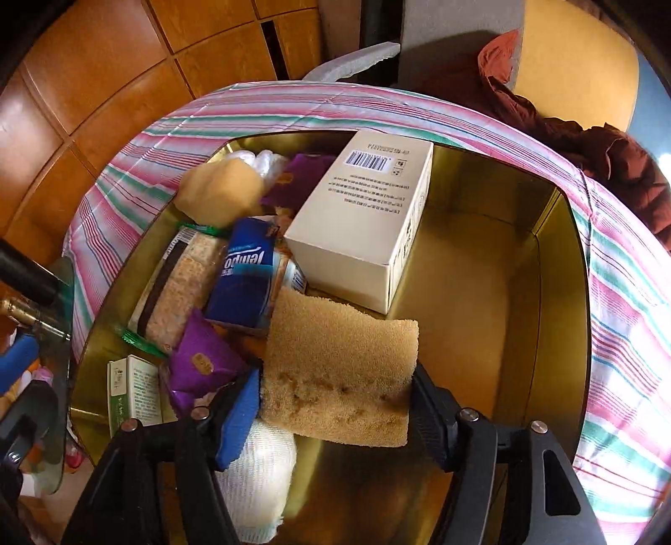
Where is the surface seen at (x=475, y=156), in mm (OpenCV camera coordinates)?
(91, -88, 130)

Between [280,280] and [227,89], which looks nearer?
[280,280]

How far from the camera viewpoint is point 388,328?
9.8cm

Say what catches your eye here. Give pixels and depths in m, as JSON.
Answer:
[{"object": "white box", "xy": [360, 218], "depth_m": 0.110}, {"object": "blue tissue pack", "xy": [248, 276], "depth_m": 0.141}, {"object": "gold tin", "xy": [541, 268], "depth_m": 0.134}, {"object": "tan sponge", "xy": [339, 372], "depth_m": 0.095}, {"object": "white cloth roll", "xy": [260, 473], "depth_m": 0.086}]

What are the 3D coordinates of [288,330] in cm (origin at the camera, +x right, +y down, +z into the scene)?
(-1.8, 1.5, 10.1)

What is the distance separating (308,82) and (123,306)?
44.7cm

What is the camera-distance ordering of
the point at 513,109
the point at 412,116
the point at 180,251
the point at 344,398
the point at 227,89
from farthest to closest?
the point at 227,89 → the point at 513,109 → the point at 412,116 → the point at 180,251 → the point at 344,398

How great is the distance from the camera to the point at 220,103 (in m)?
0.38

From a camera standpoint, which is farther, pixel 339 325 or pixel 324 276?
pixel 324 276

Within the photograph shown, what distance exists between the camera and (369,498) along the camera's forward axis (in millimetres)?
106

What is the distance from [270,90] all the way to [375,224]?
1.465 feet

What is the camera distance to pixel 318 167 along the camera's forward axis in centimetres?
15.8

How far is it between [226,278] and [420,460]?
0.15m

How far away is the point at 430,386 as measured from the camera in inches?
3.38

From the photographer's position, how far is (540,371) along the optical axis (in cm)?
10.7

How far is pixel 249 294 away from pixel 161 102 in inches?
32.54

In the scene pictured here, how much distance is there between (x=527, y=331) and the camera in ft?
0.41

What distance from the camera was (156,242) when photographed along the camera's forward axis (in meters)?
0.16
